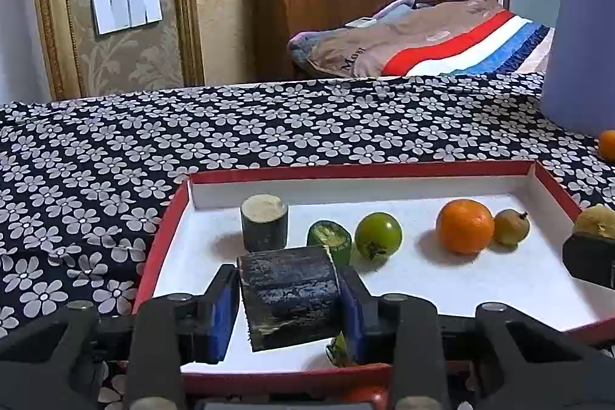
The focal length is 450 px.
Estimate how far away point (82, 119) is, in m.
0.576
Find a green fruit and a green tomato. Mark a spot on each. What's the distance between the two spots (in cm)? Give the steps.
Green fruit: at (511, 227), depth ≈ 31.4 cm
Green tomato: at (380, 232), depth ≈ 30.6 cm
Offset across the image ≈ 10.7 cm
Depth offset = 31.4 − 30.6 = 0.8 cm
Straight-line distance = √(offset across the image² + depth offset²) = √(10.7² + 0.8²) = 10.7 cm
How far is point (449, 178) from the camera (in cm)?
37.8
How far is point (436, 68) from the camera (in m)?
1.113
